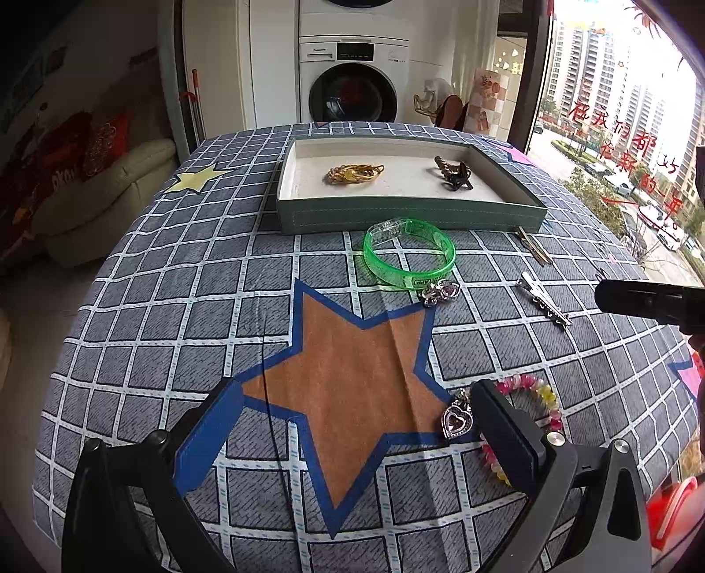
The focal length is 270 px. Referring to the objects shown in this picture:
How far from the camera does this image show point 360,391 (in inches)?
5.79

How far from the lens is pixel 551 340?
0.557ft

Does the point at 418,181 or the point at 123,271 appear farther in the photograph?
the point at 418,181

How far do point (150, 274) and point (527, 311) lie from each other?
333 millimetres

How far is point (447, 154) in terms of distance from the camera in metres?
0.39

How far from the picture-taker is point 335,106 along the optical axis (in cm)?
118.6

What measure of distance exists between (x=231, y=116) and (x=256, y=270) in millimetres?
1188

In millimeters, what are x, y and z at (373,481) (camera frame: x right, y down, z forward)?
(9, 90, 115)

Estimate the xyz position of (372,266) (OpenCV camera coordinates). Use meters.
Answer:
(0.013, -0.027, 0.203)

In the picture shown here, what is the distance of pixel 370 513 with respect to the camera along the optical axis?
104 millimetres

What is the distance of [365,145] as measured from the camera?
1.195 feet

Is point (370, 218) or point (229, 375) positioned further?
point (370, 218)

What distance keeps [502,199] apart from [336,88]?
1.29 metres

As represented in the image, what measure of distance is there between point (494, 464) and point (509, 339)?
9.0 cm

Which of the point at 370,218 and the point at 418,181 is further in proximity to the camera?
the point at 418,181

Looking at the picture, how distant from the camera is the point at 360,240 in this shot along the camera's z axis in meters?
0.23

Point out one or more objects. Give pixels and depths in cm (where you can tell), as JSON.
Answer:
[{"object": "table", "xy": [176, 287], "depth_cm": 19.2}, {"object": "heart pendant", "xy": [457, 420], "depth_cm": 13.3}, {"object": "green bangle", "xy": [409, 253]}]

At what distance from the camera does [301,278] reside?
0.663 feet
